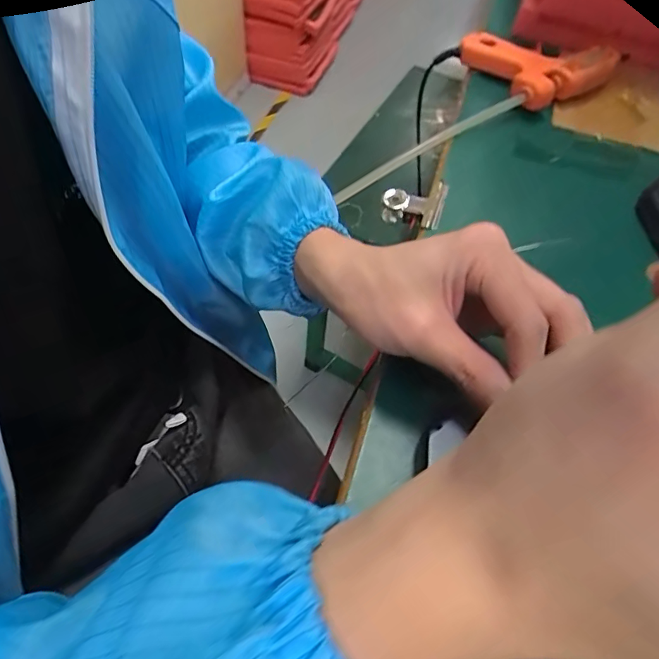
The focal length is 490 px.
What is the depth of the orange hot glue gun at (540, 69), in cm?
45.5
